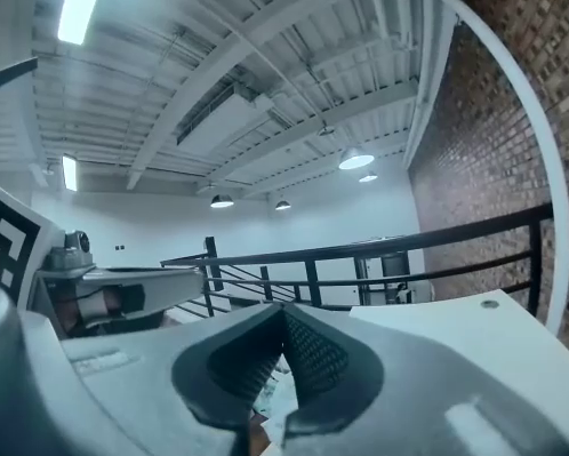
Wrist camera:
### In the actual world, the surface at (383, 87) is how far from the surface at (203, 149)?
311 centimetres

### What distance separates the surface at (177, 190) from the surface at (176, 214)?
68 centimetres

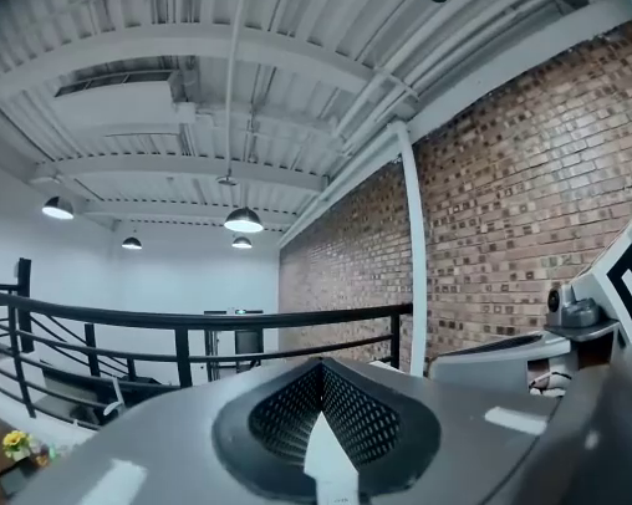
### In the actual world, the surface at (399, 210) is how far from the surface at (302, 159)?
187 centimetres

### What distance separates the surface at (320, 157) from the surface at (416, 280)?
236 centimetres

